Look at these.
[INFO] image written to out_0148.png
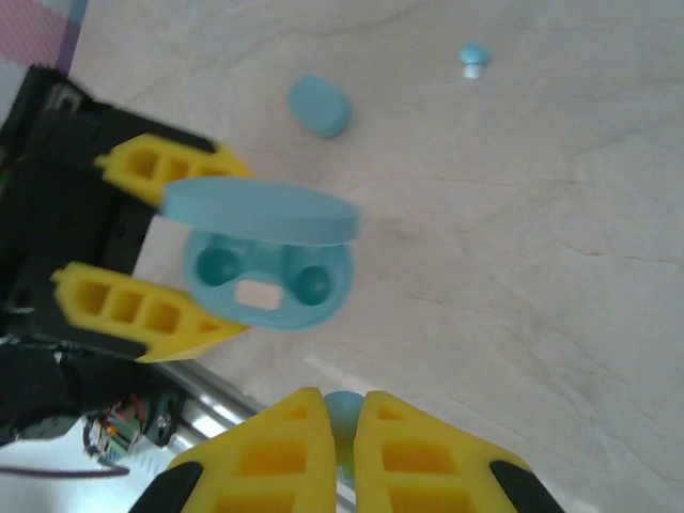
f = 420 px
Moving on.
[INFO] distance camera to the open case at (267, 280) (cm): 13.9
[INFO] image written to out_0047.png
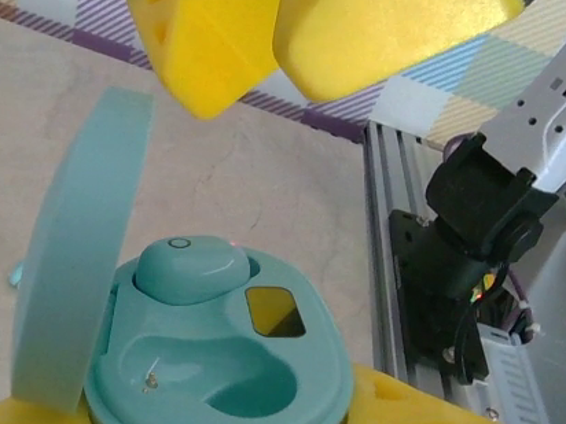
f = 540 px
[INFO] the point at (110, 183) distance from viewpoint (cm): 6.0
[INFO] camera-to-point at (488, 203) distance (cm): 43.5
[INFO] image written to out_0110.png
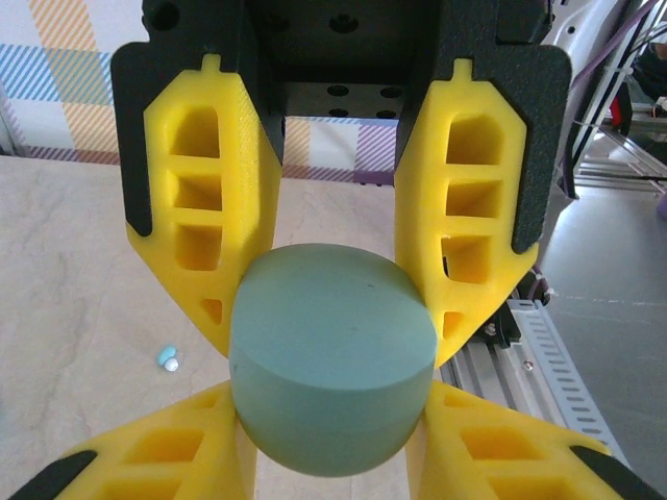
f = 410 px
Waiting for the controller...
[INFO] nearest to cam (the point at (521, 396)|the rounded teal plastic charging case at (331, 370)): rounded teal plastic charging case at (331, 370)
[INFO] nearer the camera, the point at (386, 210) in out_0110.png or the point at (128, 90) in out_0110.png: point at (128, 90) in out_0110.png
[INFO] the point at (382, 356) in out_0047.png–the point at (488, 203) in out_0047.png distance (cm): 14.6
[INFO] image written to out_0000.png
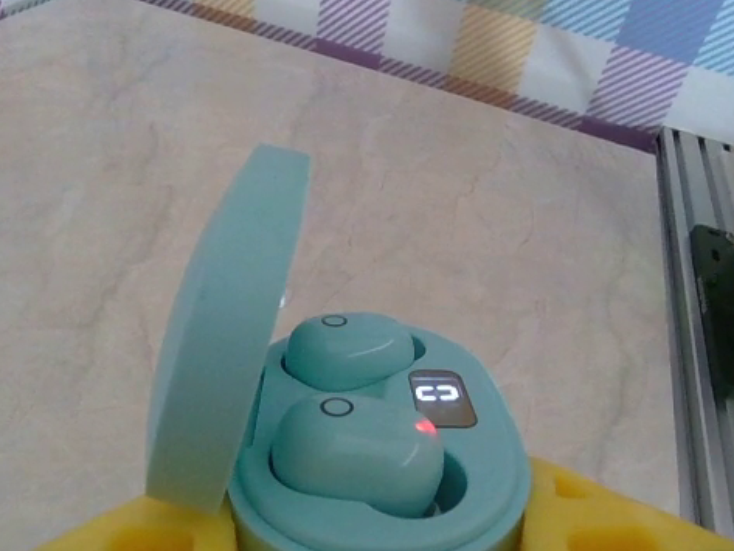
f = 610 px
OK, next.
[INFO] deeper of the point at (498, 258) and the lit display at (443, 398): point at (498, 258)
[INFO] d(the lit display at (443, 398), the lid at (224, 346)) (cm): 4.0
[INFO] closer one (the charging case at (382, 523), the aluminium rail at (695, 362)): charging case
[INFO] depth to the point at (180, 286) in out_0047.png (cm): 8.9
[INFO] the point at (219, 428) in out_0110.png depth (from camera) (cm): 6.6
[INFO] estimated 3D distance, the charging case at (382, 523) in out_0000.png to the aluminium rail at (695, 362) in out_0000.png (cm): 42.8
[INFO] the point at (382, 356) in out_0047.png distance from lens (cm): 45.1
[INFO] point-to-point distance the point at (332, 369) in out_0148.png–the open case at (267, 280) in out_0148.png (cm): 25.5
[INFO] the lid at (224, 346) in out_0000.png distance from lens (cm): 5.8
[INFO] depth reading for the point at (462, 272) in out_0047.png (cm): 48.8
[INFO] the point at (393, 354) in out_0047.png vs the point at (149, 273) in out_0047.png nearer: point at (149, 273) in out_0047.png
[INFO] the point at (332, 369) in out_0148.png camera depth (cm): 37.5
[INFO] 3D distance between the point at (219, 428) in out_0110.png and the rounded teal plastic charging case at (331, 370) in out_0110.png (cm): 2.1
